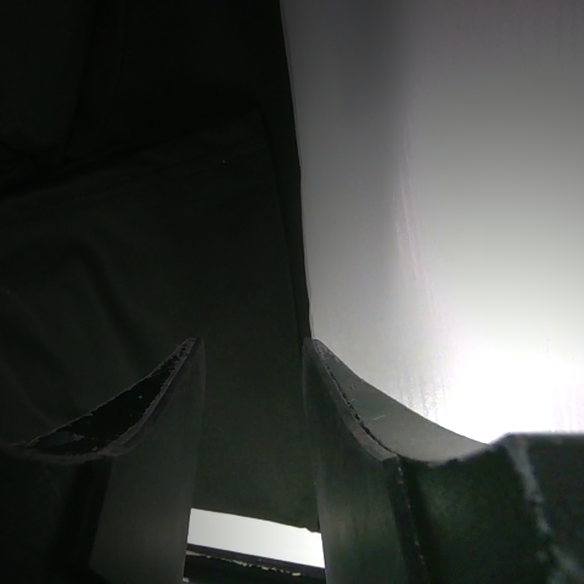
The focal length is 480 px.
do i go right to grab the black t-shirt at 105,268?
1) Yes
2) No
2
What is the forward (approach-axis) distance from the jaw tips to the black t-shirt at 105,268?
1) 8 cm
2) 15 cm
1
